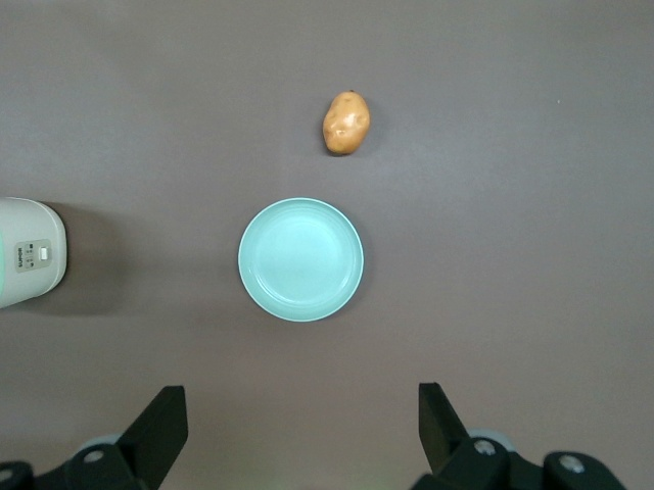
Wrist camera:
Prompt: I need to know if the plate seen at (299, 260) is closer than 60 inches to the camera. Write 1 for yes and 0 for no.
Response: 1

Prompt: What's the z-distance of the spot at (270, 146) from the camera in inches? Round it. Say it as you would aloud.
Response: twenty-five inches

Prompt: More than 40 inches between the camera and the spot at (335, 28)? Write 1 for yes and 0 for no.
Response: 0

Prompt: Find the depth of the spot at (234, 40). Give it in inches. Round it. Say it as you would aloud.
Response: twenty-four inches

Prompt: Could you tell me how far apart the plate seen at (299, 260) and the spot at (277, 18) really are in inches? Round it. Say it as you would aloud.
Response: fifteen inches

